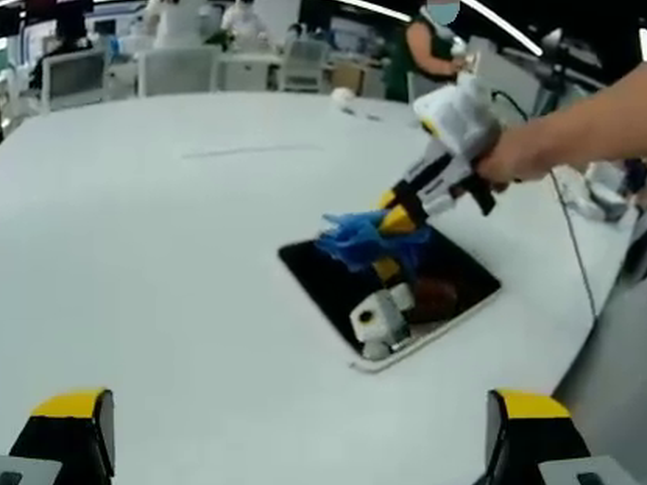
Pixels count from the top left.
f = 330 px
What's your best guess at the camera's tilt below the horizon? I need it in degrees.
34 degrees
